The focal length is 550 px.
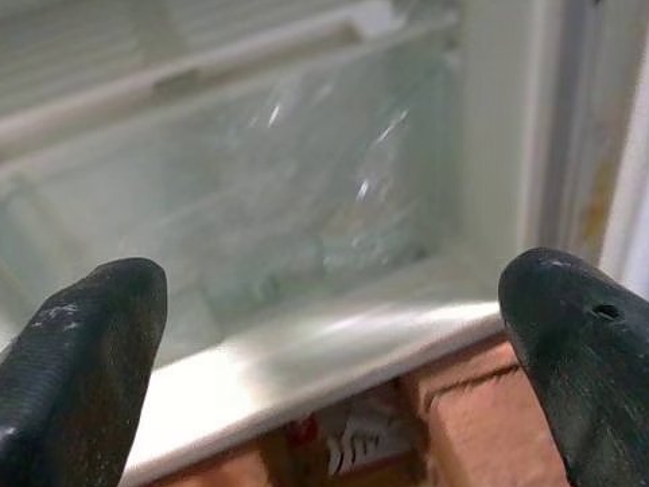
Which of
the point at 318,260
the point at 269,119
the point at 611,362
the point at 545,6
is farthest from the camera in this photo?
the point at 318,260

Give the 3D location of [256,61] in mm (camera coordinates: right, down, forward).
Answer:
(-45, -120, 362)

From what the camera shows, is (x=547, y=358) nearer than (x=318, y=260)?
Yes

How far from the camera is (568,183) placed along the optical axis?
364 mm

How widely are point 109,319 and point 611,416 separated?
6.6 cm

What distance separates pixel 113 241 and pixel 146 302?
0.337m

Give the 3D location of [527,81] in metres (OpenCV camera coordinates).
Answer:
(0.128, -0.102, 0.352)

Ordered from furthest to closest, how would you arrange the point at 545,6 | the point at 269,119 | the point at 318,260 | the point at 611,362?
the point at 318,260 > the point at 269,119 > the point at 545,6 > the point at 611,362

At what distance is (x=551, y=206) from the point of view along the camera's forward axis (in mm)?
390

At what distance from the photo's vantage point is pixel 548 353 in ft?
0.279

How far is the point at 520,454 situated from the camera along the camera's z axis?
0.438 m

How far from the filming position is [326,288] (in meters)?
0.508

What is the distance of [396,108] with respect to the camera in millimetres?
421

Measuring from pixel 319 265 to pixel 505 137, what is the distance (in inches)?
7.44

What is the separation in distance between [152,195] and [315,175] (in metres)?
0.124

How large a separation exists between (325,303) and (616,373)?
1.429 ft

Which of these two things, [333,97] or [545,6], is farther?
[333,97]

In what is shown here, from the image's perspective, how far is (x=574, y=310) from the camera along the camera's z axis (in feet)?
0.252

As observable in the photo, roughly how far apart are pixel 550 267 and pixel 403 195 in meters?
0.393

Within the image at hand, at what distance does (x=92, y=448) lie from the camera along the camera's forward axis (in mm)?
65

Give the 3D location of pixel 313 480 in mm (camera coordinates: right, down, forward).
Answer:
(-14, 274, 623)

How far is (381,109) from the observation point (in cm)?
41.6
